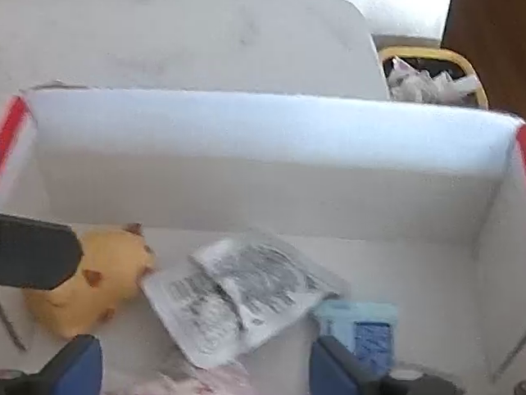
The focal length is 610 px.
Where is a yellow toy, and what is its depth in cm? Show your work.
Position in the image: (114, 261)
Endpoints: (45, 326), (141, 232)
Apparent size = sqrt((141 - 45)**2 + (326 - 232)**2) = 134 px
True size ~ 7.4 cm
Depth = focal length * true size / apparent size = 610 * 7.4 / 134 = 33.7 cm
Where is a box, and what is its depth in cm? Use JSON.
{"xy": [428, 206], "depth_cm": 34.8}
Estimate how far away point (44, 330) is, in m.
0.329
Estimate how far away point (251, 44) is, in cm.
51.2
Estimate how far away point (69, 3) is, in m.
0.563
